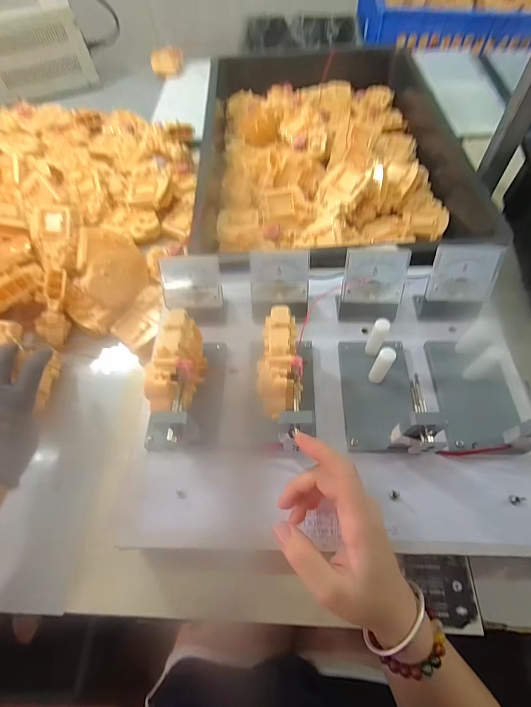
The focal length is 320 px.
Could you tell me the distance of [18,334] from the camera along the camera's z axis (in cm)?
42.6

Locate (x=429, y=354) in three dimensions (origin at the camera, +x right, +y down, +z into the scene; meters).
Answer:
(0.179, 0.002, 0.349)

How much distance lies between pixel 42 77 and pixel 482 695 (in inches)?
51.63

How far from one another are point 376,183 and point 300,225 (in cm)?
12.9

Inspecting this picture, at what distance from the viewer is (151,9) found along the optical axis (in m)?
1.767

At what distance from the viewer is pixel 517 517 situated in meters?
0.274

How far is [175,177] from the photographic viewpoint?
609mm

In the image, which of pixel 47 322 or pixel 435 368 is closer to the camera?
pixel 435 368

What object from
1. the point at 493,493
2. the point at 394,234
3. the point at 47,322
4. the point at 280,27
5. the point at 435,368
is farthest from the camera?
the point at 280,27

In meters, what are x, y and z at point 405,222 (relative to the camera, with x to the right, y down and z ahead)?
(0.222, -0.206, 0.511)

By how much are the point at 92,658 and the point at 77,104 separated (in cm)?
133.1

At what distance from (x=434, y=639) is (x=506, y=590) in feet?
0.418

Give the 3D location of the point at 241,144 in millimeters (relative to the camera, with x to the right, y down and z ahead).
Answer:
(-45, -401, 632)

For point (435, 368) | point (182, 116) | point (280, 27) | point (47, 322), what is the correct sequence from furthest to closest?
1. point (280, 27)
2. point (182, 116)
3. point (47, 322)
4. point (435, 368)

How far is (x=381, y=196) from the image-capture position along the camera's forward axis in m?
0.504

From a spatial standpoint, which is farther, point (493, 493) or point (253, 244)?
point (253, 244)

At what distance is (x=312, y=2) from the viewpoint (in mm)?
1650

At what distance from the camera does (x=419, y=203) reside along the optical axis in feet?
1.722

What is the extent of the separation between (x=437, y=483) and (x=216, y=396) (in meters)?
0.227

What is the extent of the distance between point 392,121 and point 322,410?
2.053 feet

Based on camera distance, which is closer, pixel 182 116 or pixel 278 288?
pixel 278 288

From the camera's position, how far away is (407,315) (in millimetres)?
391

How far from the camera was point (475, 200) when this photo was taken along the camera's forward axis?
498 mm
